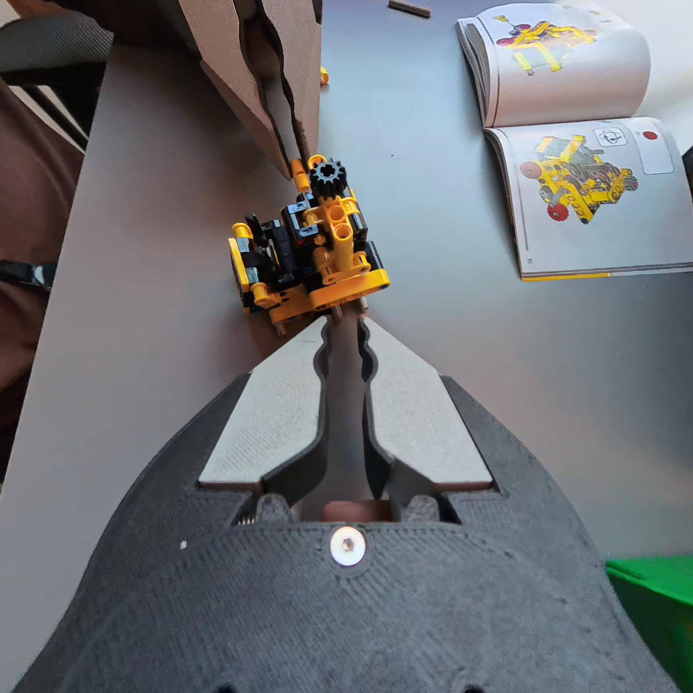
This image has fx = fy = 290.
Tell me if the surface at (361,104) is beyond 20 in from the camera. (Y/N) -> N.
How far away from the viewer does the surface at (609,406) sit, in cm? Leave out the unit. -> 14.6
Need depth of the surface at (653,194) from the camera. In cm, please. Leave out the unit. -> 17.0
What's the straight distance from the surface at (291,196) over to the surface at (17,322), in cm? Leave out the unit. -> 23.0
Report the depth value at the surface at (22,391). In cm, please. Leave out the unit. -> 24.7
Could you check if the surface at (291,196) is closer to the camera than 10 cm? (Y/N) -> N.
